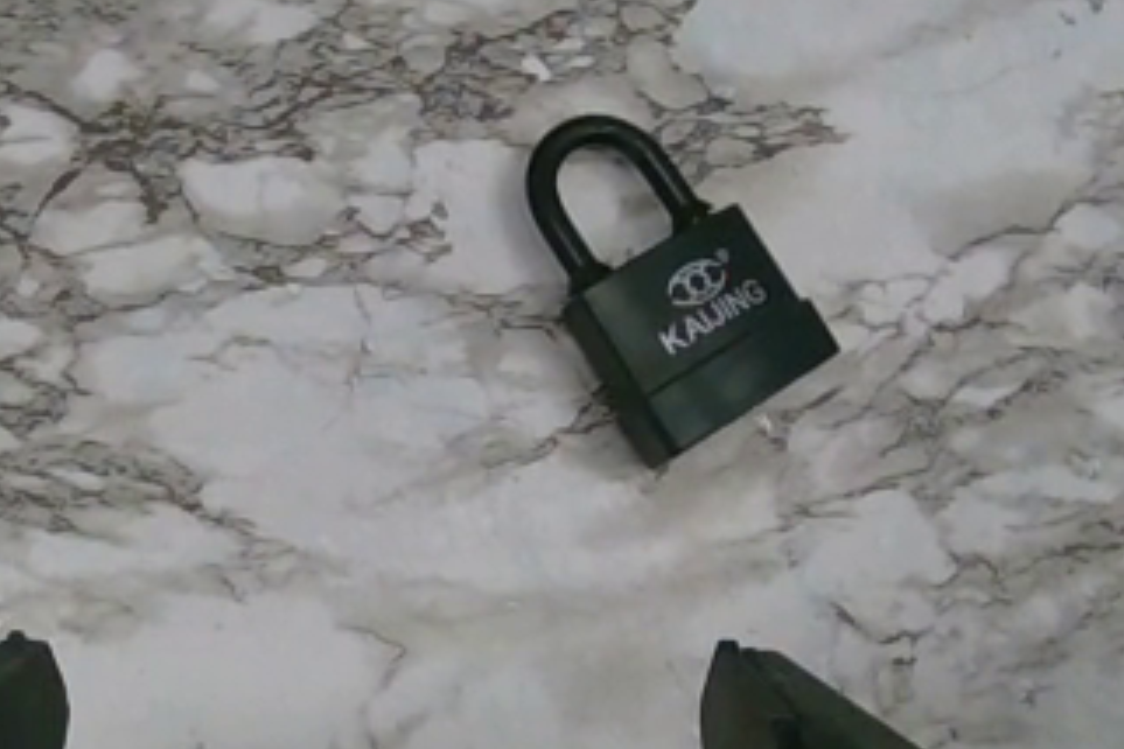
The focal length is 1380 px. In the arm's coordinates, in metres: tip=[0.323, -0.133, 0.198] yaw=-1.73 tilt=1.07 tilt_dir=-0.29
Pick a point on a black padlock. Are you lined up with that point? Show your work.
Black padlock: pixel (698, 330)
Where the gripper would land if lowered straight down: (221, 724)
Gap right in the image ≈ 0.111 m
Gap up in the image ≈ 0.096 m
Image right, in the arm's axes = (cos(yaw), sin(yaw)) = (cos(-1.73), sin(-1.73)) = (-0.159, -0.987)
Image up, in the arm's axes = (-sin(yaw), cos(yaw)) = (0.987, -0.159)
Move = gap right × image right + gap up × image up = 0.111 × (-0.159, -0.987) + 0.096 × (0.987, -0.159) = (0.077, -0.125) m
Target = tip + move = (0.323, -0.133) + (0.077, -0.125) = (0.400, -0.258) m
Length of the move = √(0.077² + (-0.125)²) = 0.147 m
Lined up (within 0.02 m)? 0.147 ≥ 0.02, so no
